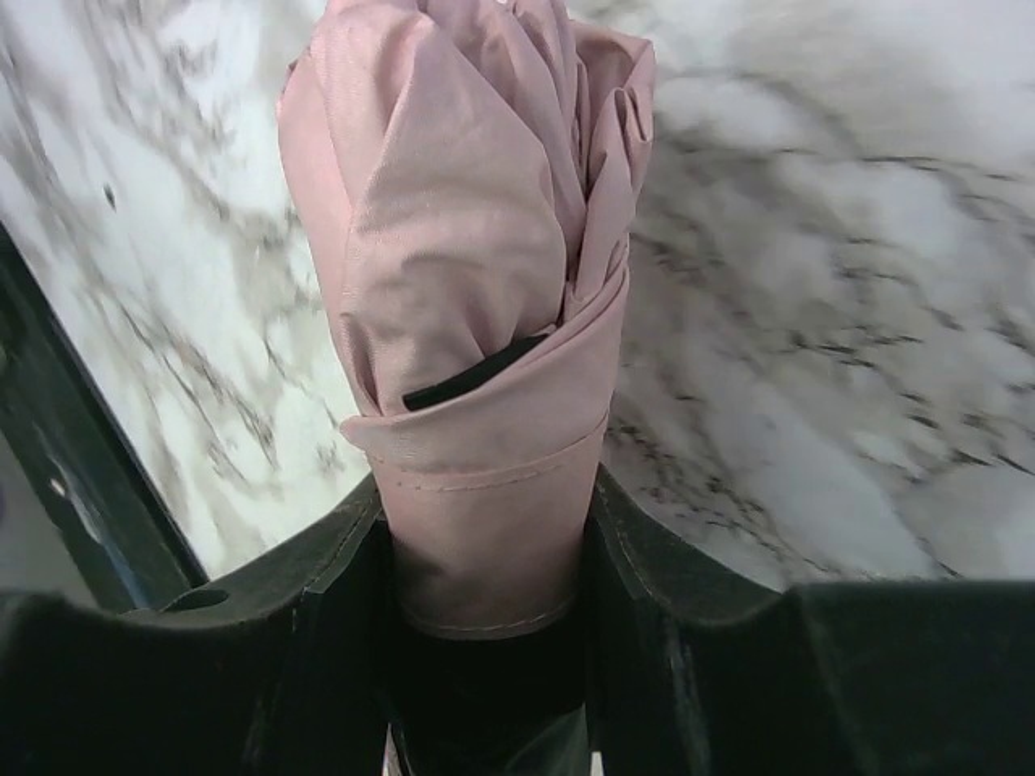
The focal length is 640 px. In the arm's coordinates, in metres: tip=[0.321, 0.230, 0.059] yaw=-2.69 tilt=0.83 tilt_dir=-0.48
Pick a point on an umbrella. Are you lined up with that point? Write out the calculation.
Umbrella: pixel (471, 324)
Going straight down, the gripper lands at: (590, 425)
Error right in the picture ≈ 0.028 m (measured parallel to the ground, though from here the point appears left of the landing spot)
Error up in the picture ≈ 0.042 m
Picture right, in the arm's axes = (cos(yaw), sin(yaw)) = (cos(-2.69), sin(-2.69)) = (-0.900, -0.436)
Picture up, in the arm's axes = (-sin(yaw), cos(yaw)) = (0.436, -0.900)
Move = error right × picture right + error up × picture up = 0.028 × (-0.900, -0.436) + 0.042 × (0.436, -0.900) = (-0.007, -0.050) m
New position = tip + move = (0.321, 0.230) + (-0.007, -0.050) = (0.314, 0.180) m
Distance to move = √((-0.007)² + (-0.050)²) = 0.050 m
Lined up (within 0.02 m)? 0.050 ≥ 0.02, so no
